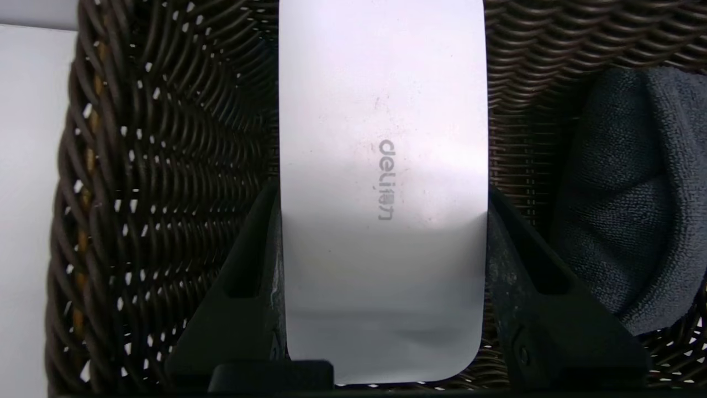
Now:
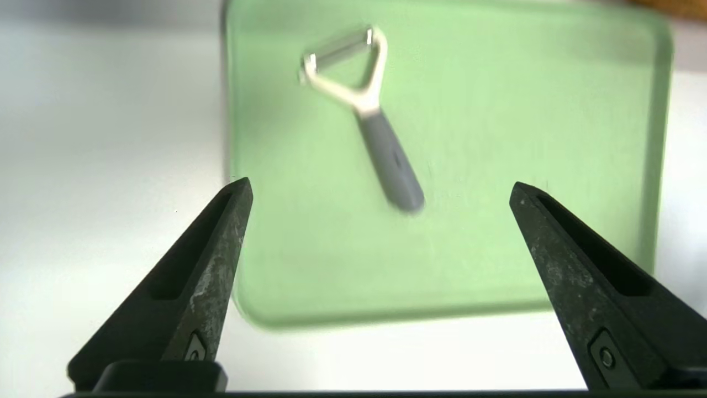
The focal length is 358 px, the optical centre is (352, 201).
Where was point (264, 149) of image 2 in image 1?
out of view
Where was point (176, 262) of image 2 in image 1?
on the gripper
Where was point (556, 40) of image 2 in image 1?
out of view
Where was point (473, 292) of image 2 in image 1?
out of view
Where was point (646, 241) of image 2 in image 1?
out of view
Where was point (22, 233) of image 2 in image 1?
out of view
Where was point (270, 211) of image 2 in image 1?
out of view
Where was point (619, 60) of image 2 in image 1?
out of view
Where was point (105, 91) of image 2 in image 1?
out of view
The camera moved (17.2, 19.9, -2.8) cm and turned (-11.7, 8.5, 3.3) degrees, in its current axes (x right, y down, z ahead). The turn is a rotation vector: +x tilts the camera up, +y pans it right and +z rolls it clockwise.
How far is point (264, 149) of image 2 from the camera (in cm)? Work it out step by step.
Match in image 1: out of view, so can't triangulate
Depth: about 27.7 cm
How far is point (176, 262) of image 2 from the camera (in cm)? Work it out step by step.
Match in image 1: it moves with the camera, so can't triangulate
Depth: about 8.3 cm
